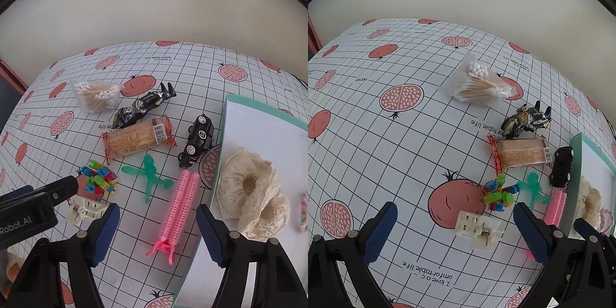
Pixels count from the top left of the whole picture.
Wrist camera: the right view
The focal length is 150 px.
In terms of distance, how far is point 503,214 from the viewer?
17.9 cm

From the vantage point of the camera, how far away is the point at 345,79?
0.199 meters

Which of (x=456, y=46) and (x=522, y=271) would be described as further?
(x=456, y=46)

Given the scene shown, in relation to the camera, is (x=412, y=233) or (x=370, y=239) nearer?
(x=370, y=239)

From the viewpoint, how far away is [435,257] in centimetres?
15.1

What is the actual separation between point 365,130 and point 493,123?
190mm

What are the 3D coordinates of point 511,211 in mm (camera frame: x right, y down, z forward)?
(68, 77, 182)

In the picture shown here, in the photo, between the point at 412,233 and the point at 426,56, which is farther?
the point at 426,56

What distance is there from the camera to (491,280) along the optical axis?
148 millimetres

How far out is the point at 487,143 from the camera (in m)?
0.200

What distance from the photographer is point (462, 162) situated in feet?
0.615

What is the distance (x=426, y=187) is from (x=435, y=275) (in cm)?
12.3

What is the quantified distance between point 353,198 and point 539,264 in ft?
0.989

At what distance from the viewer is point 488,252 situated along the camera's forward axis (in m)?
0.164

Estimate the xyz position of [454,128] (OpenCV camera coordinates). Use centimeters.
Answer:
(-0.9, -3.5, 19.7)

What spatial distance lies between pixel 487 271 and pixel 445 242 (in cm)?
7.7

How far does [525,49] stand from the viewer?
31.9 cm
